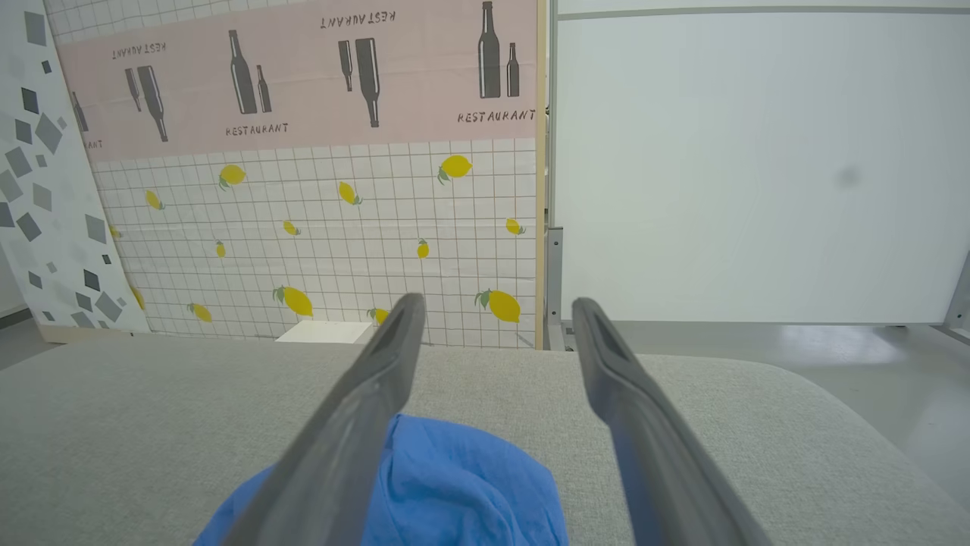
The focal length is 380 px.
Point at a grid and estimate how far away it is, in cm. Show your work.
Position in the image: (348, 262)
Edges: (314, 148), (316, 318)
Size in the image = sqrt((316 - 314)^2 + (318 - 148)^2) = 170 px
True size ≈ 47.2 cm
Depth = focal length * true size / size in the image = 380 * 47.2 / 170 = 105.5 cm
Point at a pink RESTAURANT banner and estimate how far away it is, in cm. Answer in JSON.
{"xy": [345, 70], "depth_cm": 85.5}
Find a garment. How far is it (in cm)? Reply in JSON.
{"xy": [466, 491], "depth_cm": 20.2}
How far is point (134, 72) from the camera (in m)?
0.919
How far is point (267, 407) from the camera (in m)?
0.372
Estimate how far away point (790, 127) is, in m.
0.898
